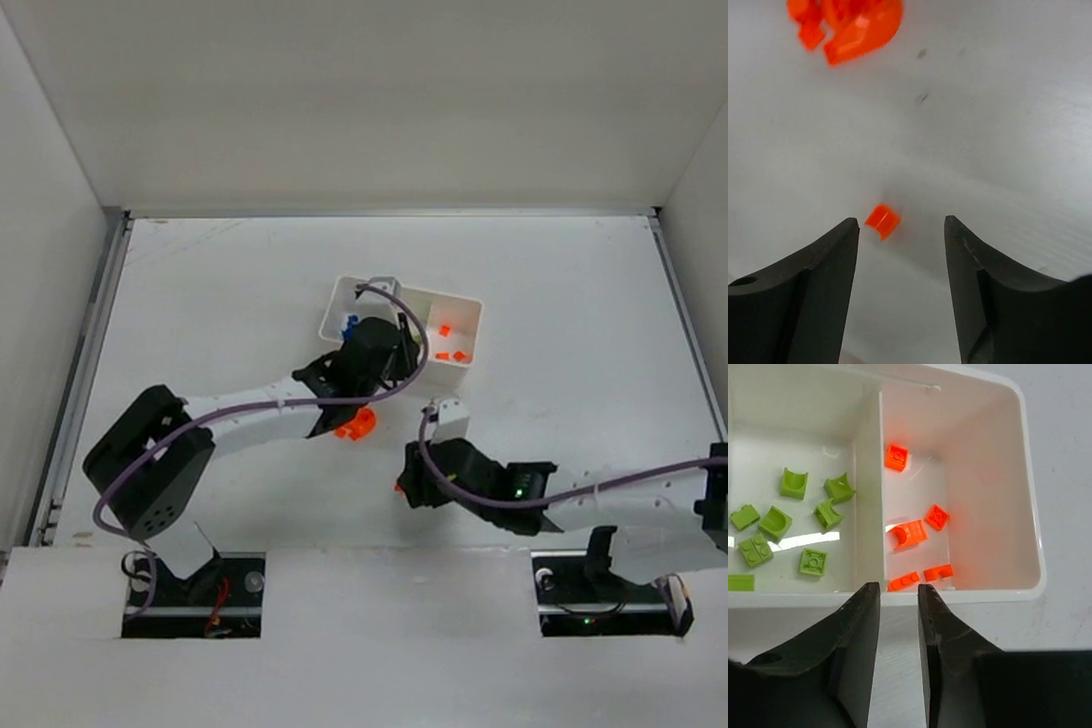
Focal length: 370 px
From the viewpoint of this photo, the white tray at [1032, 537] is 9 inches away.
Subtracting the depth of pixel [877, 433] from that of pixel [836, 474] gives 2 inches.
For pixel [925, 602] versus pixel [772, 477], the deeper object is pixel [772, 477].
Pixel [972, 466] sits 11 inches from the camera.
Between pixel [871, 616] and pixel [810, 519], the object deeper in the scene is pixel [810, 519].
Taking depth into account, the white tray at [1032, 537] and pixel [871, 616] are 5 inches apart.
